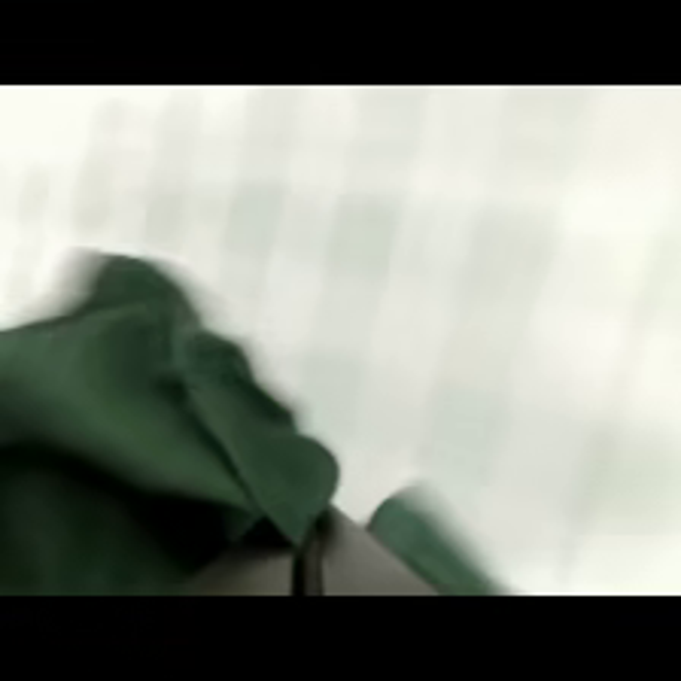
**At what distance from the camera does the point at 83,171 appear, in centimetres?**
roughly 49.1cm

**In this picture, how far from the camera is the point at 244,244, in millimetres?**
roughly 397mm

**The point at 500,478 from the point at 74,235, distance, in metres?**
roughly 0.347m

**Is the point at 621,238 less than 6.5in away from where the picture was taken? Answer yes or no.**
no

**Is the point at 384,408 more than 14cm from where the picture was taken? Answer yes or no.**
yes

